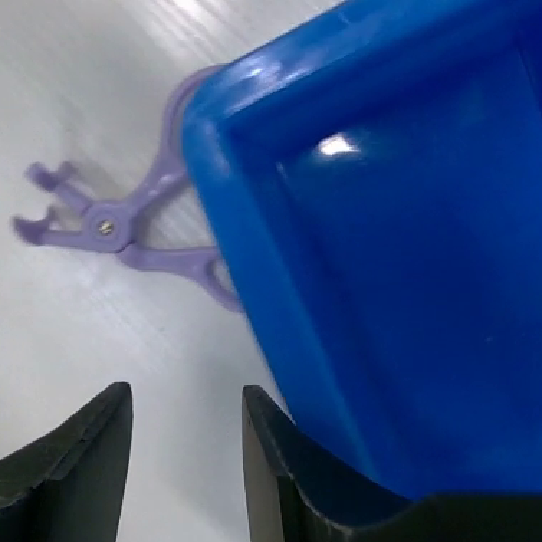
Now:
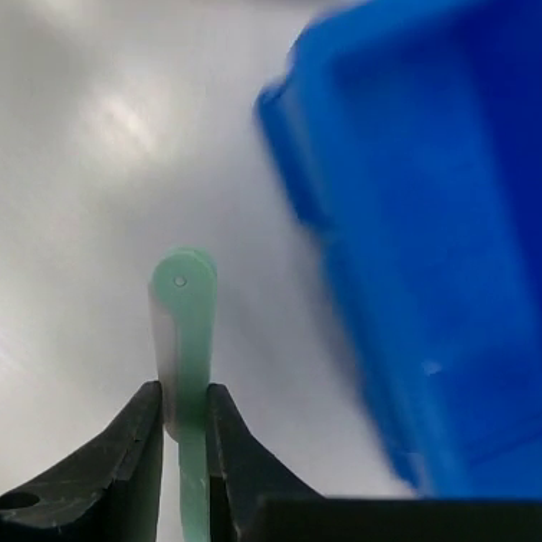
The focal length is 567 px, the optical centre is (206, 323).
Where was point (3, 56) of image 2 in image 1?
[104, 47]
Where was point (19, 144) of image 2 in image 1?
[119, 143]
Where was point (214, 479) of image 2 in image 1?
on the gripper
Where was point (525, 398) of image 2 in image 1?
out of view
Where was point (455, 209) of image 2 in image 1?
out of view
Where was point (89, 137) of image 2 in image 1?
hidden
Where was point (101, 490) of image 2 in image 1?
on the gripper
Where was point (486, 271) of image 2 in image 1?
out of view
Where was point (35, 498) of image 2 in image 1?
on the gripper
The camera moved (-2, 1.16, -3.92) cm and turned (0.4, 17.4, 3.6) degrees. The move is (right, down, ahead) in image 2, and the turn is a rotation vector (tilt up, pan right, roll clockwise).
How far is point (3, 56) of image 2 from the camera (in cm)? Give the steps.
Match in image 1: (104, 47)
Lens distortion: small
With the camera's turn undone = (104, 47) rotated by (-0.4, -17.4, -3.6) degrees = (-110, 34)
Shift in x = -110 - 3 = -113 px
Pixels from centre = -110 - 206 = -316 px
Depth = (focal length * move right - pixels from centre * move ahead) / shift = (567 * (-2) - (-316) * (-3.92)) / (-113) = (-1134 - 1238.72) / (-113) = -2372.72 / (-113) = 21.0 cm
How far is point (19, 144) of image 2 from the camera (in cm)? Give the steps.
Match in image 1: (119, 143)
Lens distortion: small
With the camera's turn undone = (119, 143) rotated by (-0.4, -17.4, -3.6) degrees = (-84, 141)
Shift in x = -84 - 19 = -103 px
Pixels from centre = -84 - 206 = -290 px
Depth = (focal length * move right - pixels from centre * move ahead) / shift = (567 * (-2) - (-290) * (-3.92)) / (-103) = (-1134 - 1136.8) / (-103) = -2270.8 / (-103) = 22.0 cm
